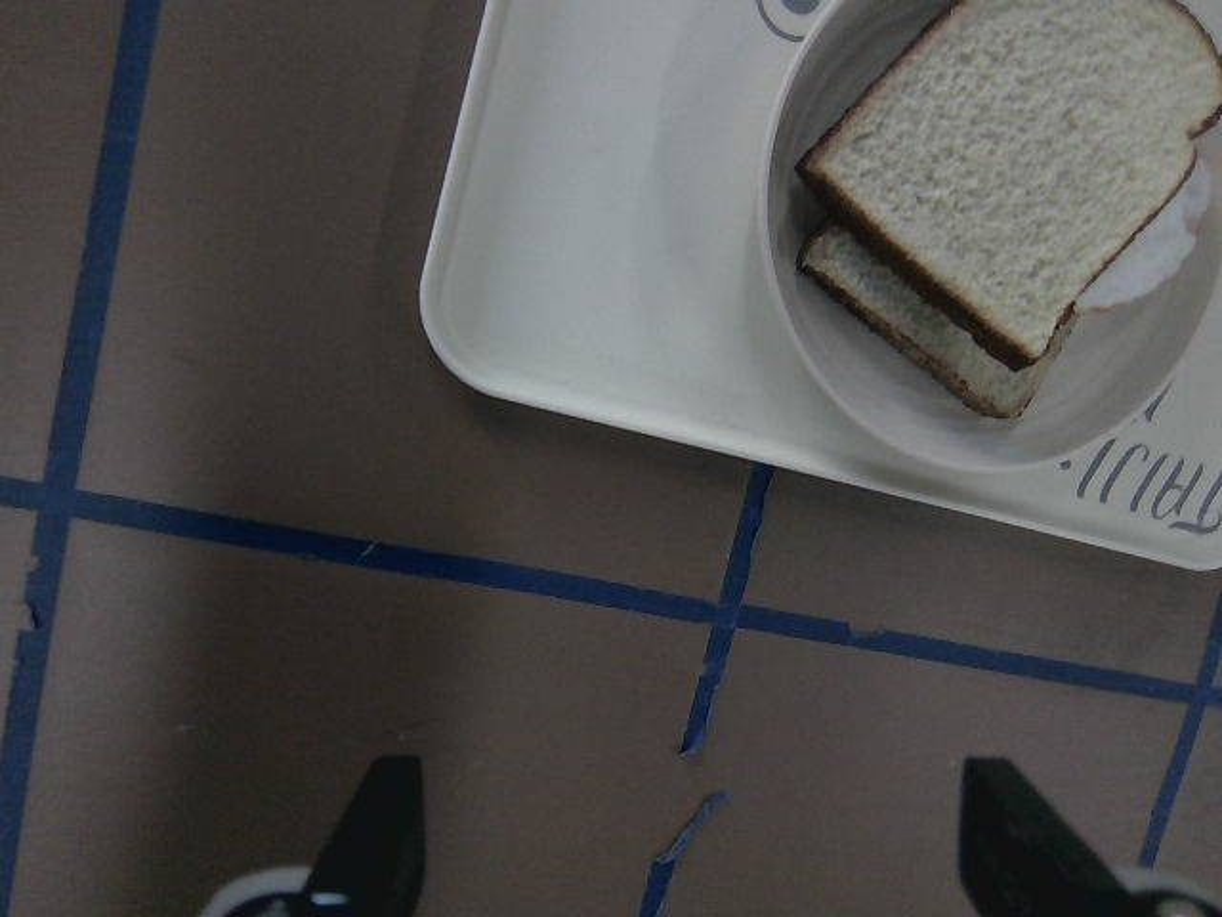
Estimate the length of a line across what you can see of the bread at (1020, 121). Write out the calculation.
Physical size ≈ 9.9 cm
Edge pixels: (922, 35), (1141, 228)
Size in pixels = √((1141 − 922)² + (228 − 35)²) = 292 px
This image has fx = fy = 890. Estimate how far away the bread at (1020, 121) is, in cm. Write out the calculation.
Distance = focal length × physical size ÷ size in pixels = 890 × 9.9 ÷ 292 = 30.2 cm
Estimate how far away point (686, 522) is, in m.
0.339
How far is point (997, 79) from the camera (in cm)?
30.0
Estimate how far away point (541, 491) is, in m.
0.325
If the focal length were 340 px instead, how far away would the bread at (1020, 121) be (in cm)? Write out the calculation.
Distance = focal length × physical size ÷ size in pixels = 340 × 9.9 ÷ 292 = 11.5 cm
